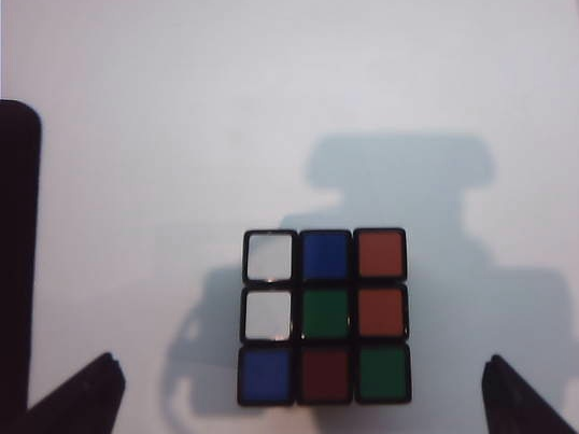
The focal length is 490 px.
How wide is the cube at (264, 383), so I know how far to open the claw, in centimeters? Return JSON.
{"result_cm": 1.8}
